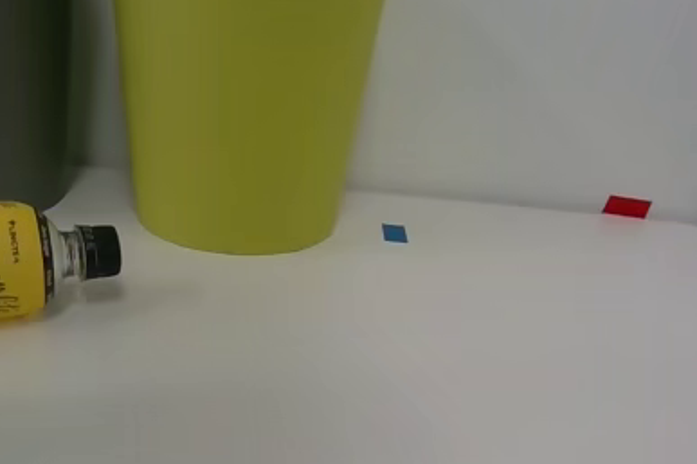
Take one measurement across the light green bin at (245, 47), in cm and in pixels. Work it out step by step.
Physical span ~ 16.8 cm
Edge pixels: (119, 48), (362, 89)
Span in the image = sqrt((362 - 119)**2 + (89 - 48)**2) = 246 px
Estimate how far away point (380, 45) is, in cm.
61.4
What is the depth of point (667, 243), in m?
0.645
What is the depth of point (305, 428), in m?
0.342
